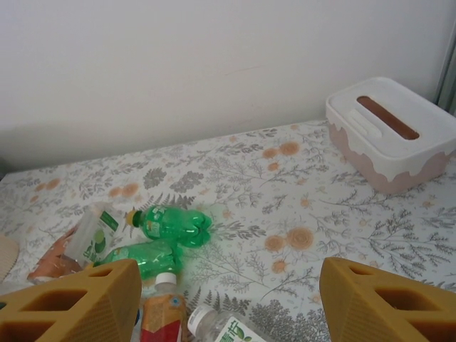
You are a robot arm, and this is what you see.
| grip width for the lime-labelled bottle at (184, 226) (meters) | 0.052 |
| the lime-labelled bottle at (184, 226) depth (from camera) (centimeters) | 44.9 |
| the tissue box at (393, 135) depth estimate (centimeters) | 41.2 |
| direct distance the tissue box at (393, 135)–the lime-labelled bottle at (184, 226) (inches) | 13.7 |
